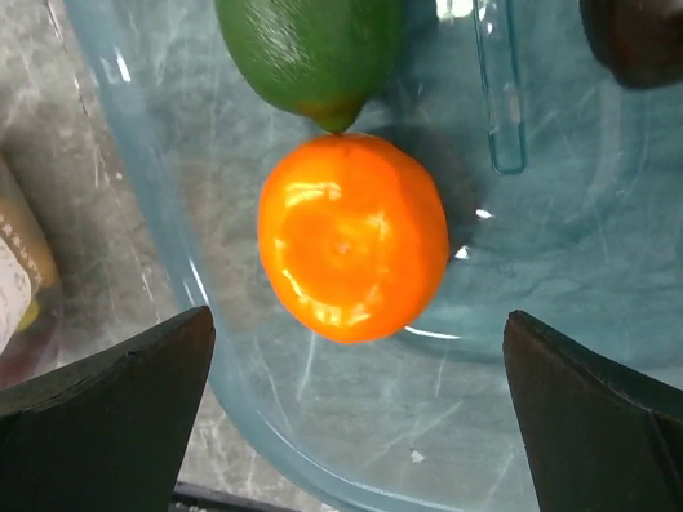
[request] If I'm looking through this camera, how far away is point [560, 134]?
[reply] Approximately 0.196 meters.
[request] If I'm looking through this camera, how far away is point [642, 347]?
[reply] Approximately 0.215 meters.
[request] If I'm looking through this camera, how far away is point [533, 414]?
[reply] Approximately 0.118 meters.
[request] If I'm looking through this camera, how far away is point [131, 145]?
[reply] Approximately 0.297 meters.
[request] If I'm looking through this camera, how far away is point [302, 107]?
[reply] Approximately 0.183 meters.
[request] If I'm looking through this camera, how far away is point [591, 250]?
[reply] Approximately 0.209 meters.
